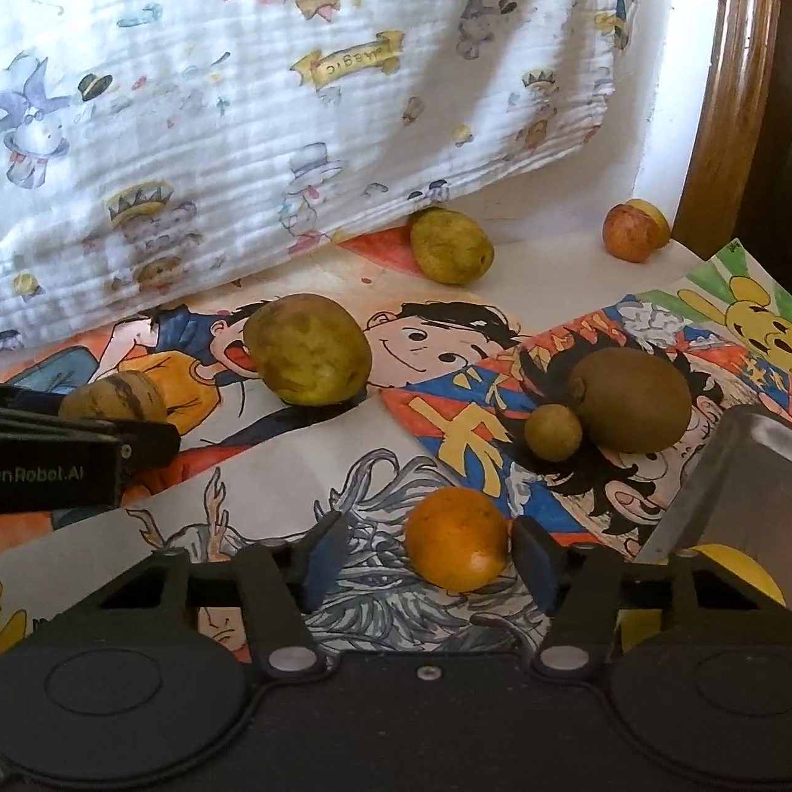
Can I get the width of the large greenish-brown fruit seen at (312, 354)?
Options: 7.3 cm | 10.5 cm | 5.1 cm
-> 5.1 cm
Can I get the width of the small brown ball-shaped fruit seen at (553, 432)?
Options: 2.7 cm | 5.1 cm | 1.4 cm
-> 2.7 cm
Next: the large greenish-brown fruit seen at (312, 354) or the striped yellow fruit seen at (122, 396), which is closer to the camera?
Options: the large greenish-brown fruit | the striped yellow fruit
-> the striped yellow fruit
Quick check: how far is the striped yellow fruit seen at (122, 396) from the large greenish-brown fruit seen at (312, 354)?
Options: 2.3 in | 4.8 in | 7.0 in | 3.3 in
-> 3.3 in
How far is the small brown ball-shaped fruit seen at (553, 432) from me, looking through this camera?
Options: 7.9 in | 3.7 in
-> 7.9 in
